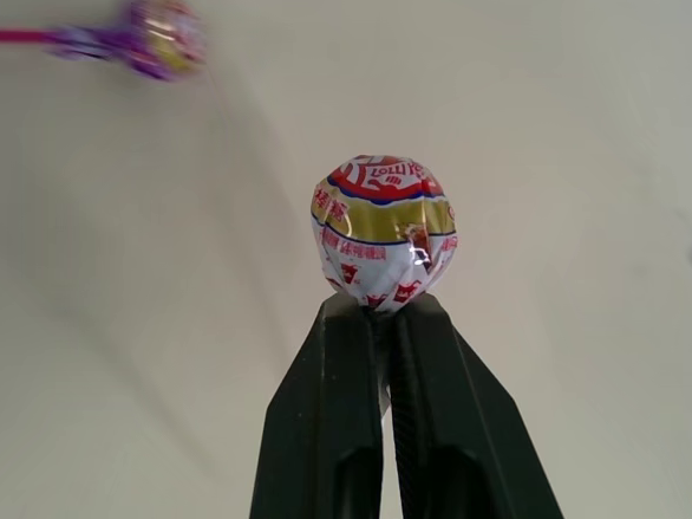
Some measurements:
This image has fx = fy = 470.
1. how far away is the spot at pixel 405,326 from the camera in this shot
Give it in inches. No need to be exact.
It's about 3 in away.
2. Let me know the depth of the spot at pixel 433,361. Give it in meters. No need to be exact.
Estimated at 0.07 m.
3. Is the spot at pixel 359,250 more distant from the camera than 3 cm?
Yes.
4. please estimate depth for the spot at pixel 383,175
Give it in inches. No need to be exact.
I'd estimate 3 in.
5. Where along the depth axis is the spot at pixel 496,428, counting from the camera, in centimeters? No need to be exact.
Somewhere near 6 cm.
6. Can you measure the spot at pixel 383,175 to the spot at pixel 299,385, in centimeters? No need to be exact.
They're about 4 cm apart.
